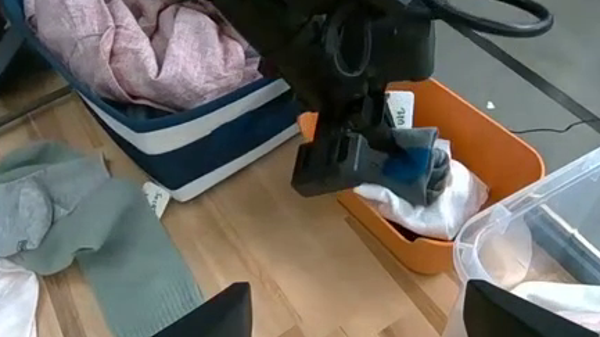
(1) is the orange bin at (488, 149) on the left or right of the robot's hand in this shot?
Solution: Right.
(2) Which is it in the photo: is the coral pink cloth at (150, 46) to the left or to the right of the orange bin at (488, 149)?
Solution: Left.
(3) As seen in the frame, should the orange bin at (488, 149) be carried up or down to reach the coral pink cloth at (150, 46)?
Solution: Up.
